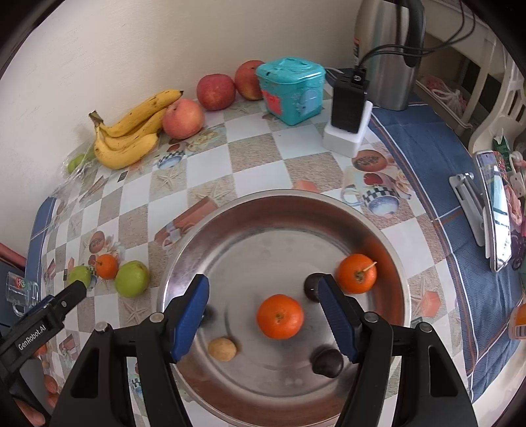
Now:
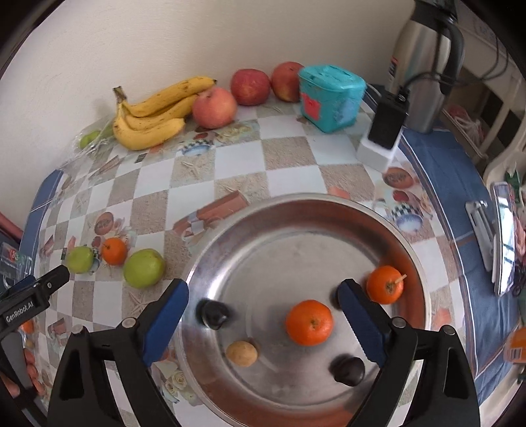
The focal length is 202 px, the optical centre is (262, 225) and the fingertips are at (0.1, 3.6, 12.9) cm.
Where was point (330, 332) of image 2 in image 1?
[300, 325]
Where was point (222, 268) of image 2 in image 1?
[197, 271]
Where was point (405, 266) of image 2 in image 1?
[378, 253]
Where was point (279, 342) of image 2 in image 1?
[255, 337]
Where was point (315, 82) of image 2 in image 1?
[270, 78]
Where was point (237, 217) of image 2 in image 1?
[204, 222]
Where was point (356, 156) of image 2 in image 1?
[323, 145]
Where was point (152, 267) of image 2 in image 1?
[137, 277]
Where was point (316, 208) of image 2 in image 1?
[279, 204]
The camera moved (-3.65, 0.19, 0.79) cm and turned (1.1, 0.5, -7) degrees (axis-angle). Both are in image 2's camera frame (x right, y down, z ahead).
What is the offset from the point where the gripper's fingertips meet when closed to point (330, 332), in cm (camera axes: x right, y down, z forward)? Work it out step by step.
Match in image 1: (300, 325)
Lens distortion: too large to triangulate
Depth by eye ≈ 14.2 cm
Right of the camera ≈ 5.6 cm
Down from the camera ≈ 8.7 cm
From the fingertips = (right, down, depth) - fingertips = (5.6, 8.7, 14.2) - (0.1, 3.6, 12.9) = (5.5, 5.1, 1.3) cm
Is that point where the fingertips would close? no
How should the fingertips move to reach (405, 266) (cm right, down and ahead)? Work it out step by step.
Match in image 1: (378, 253)
Lens distortion: too large to triangulate
Depth by eye ≈ 15.4 cm
Right of the camera ≈ 13.7 cm
Down from the camera ≈ 3.9 cm
From the fingertips = (right, down, depth) - fingertips = (13.7, 3.9, 15.4) - (0.1, 3.6, 12.9) = (13.6, 0.3, 2.5) cm
Is that point where the fingertips would close? no
